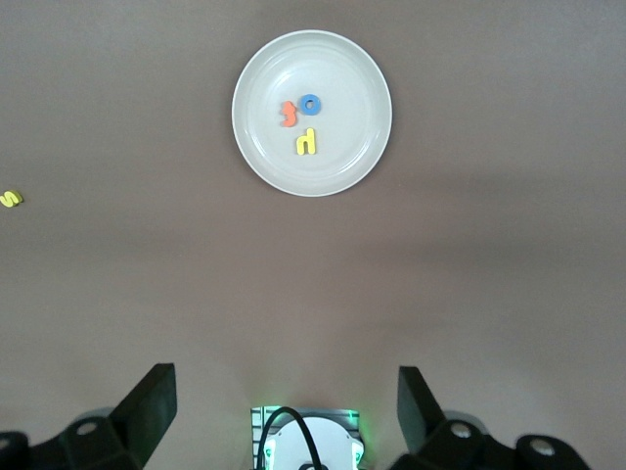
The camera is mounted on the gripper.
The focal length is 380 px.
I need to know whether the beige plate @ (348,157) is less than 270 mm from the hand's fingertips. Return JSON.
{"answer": false}

